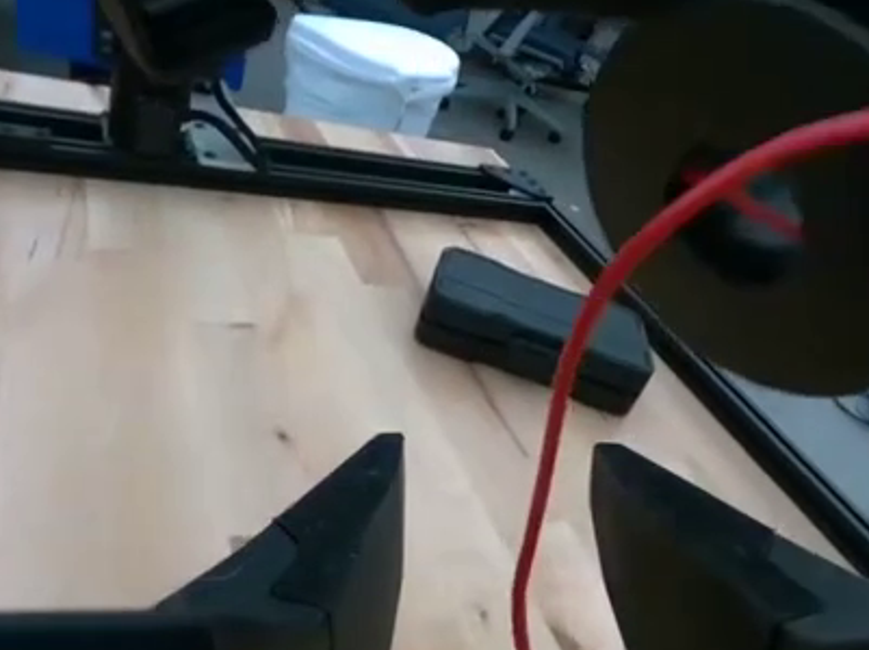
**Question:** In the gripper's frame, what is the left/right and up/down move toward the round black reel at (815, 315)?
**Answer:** 48 millimeters to the right, then 22 millimeters up

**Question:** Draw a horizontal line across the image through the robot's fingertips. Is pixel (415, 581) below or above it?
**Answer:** below

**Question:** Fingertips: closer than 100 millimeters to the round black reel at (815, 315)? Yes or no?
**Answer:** yes

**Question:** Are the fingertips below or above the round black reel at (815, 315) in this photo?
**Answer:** below

